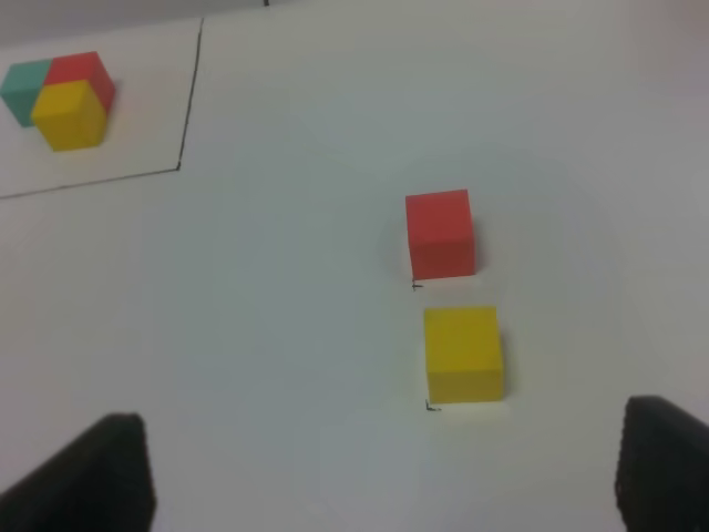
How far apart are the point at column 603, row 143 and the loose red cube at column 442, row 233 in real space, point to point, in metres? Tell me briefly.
Straight line: 0.159 metres.
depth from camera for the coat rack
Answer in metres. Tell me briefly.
I can't see the coat rack here.
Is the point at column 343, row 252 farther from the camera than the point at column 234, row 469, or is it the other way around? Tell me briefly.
The point at column 343, row 252 is further.
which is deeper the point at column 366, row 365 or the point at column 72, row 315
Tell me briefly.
The point at column 72, row 315 is further.
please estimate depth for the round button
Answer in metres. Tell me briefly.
I don't see a round button.
